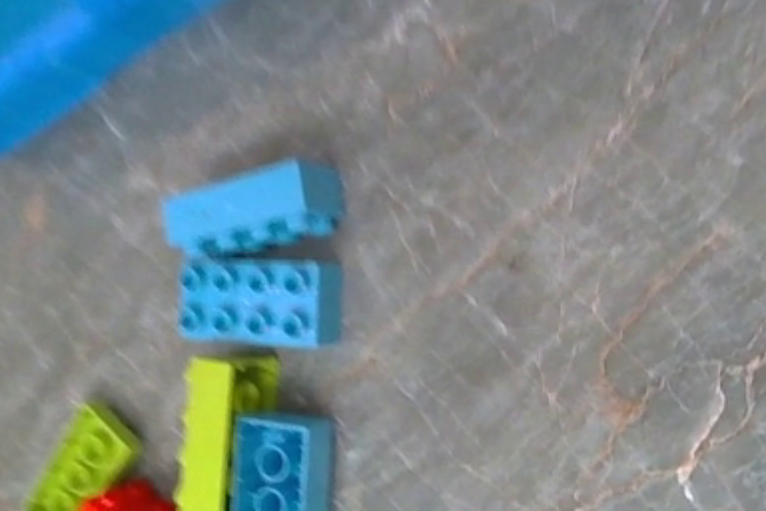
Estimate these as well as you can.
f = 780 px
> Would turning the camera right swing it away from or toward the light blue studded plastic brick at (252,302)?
away from
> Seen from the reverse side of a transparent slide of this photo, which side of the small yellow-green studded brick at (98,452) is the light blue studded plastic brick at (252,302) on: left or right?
left
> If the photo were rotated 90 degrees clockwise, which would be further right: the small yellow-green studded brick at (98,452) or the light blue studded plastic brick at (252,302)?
the light blue studded plastic brick
